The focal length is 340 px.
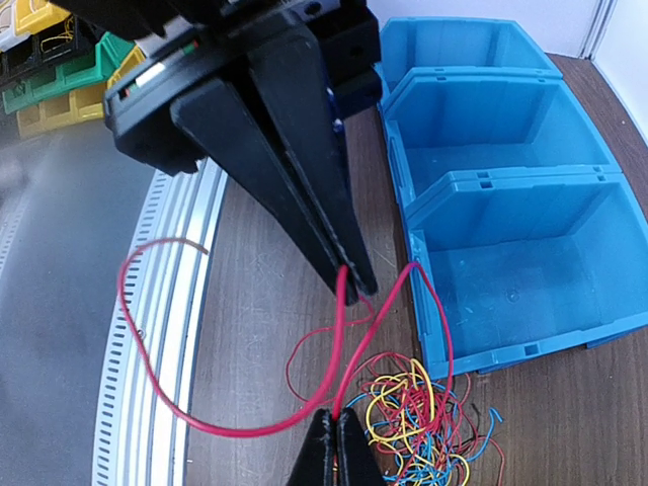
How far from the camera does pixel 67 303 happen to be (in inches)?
15.05

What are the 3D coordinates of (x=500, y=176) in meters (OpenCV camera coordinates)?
(0.150, -0.056, 0.272)

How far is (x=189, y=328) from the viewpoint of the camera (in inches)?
13.96

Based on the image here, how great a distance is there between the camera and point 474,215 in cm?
30.3

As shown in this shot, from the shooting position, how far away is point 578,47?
1.832 ft

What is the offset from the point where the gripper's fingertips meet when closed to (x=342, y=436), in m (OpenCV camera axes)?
(0.002, -0.007, -0.018)

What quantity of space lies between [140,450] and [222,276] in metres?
0.226

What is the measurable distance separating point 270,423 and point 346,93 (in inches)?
11.81

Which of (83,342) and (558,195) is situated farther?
(83,342)

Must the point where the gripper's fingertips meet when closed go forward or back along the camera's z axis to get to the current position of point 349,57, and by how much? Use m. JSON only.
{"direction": "forward", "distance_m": 0.028}

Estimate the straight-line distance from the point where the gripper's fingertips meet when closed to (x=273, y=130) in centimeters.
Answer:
8.8

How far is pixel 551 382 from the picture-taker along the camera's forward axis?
0.929 ft

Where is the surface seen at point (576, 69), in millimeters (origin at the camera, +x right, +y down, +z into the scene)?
(502, -347, 510)

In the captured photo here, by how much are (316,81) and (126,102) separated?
0.202 ft

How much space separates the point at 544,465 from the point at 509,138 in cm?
40.7

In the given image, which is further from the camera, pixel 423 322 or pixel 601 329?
pixel 423 322

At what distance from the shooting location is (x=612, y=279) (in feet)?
0.924

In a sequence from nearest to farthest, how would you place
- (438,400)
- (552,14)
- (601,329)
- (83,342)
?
1. (601,329)
2. (438,400)
3. (83,342)
4. (552,14)

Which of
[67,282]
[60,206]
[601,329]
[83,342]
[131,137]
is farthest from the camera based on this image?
[60,206]

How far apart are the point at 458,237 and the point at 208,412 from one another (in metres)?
0.316

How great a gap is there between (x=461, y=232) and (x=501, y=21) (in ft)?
1.163

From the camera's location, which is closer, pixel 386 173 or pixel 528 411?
pixel 528 411

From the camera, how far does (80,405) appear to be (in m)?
0.315

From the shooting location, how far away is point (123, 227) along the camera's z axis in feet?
1.414

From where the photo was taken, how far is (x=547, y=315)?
1.031ft

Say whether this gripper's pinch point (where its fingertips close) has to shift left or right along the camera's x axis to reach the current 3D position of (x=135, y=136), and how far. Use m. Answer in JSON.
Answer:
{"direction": "left", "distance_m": 0.063}

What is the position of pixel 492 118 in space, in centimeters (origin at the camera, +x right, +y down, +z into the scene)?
(21.0, -15.6, 38.9)
